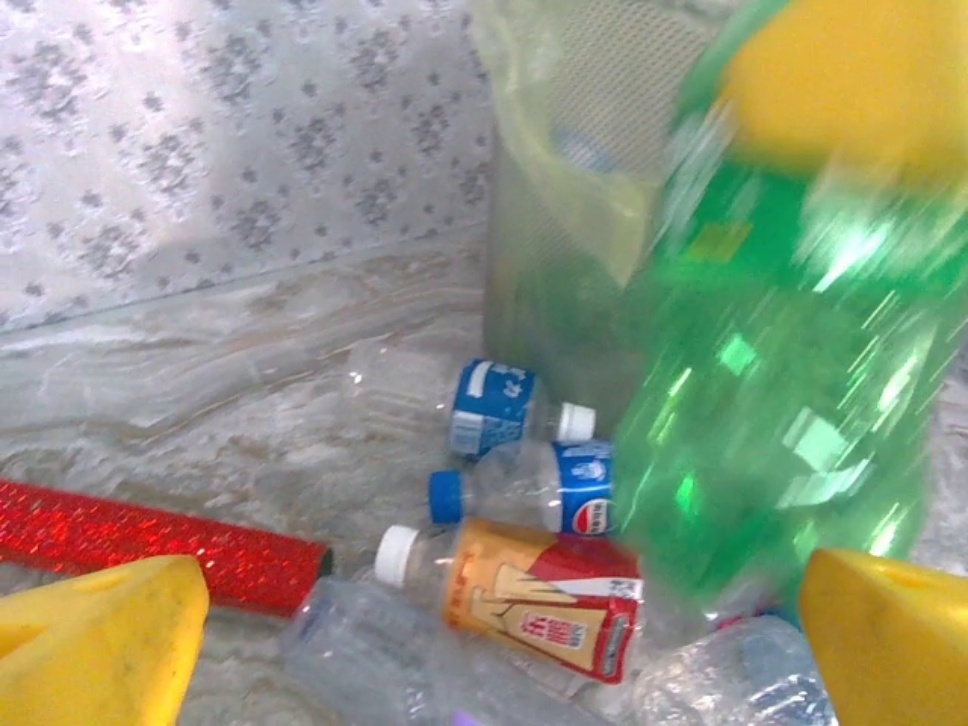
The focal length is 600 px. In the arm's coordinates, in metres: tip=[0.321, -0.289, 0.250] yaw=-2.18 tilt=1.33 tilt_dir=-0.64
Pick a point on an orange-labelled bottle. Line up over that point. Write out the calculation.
Orange-labelled bottle: at (545, 598)
Spot straight below the gripper: below the image
Error right in the image ≈ 0.044 m
Error up in the image ≈ 0.093 m
Image right, in the arm's axes = (cos(yaw), sin(yaw)) = (cos(-2.18), sin(-2.18)) = (-0.572, -0.820)
Image up, in the arm's axes = (-sin(yaw), cos(yaw)) = (0.820, -0.572)
Move = error right × image right + error up × image up = 0.044 × (-0.572, -0.820) + 0.093 × (0.820, -0.572) = (0.051, -0.089) m
Goal = tip + move = (0.321, -0.289) + (0.051, -0.089) = (0.372, -0.378) m
Distance to move = √(0.051² + (-0.089)²) = 0.103 m
Lined up to begin with (within 0.02 m)? 0.103 ≥ 0.02, so no
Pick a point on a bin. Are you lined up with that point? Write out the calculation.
Bin: at (560, 273)
Spot straight below the gripper: below the image
Error right in the image ≈ 0.047 m
Error up in the image ≈ 0.247 m
Image right, in the arm's axes = (cos(yaw), sin(yaw)) = (cos(-2.18), sin(-2.18)) = (-0.572, -0.820)
Image up, in the arm's axes = (-sin(yaw), cos(yaw)) = (0.820, -0.572)
Move = error right × image right + error up × image up = 0.047 × (-0.572, -0.820) + 0.247 × (0.820, -0.572) = (0.176, -0.180) m
Goal = tip + move = (0.321, -0.289) + (0.176, -0.180) = (0.497, -0.469) m
Distance to move = √(0.176² + (-0.180)²) = 0.252 m
Lined up (within 0.02 m)? 0.252 ≥ 0.02, so no
